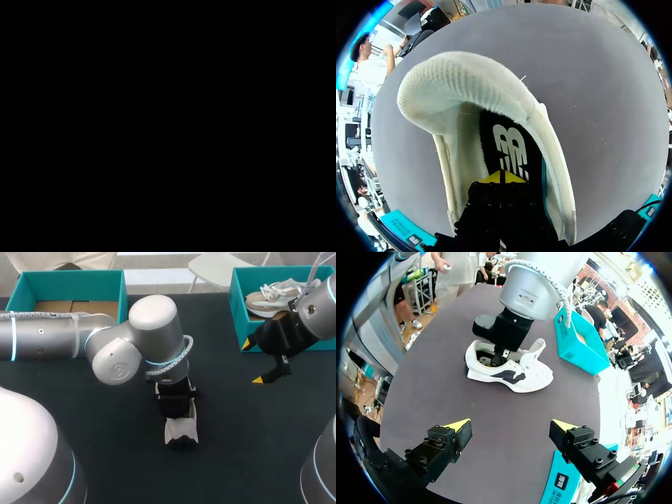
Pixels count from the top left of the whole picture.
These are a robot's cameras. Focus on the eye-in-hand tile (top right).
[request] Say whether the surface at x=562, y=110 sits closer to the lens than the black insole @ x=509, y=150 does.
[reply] no
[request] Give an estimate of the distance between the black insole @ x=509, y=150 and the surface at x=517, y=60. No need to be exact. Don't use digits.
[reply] five inches
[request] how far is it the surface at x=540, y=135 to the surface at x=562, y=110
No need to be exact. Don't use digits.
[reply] three inches
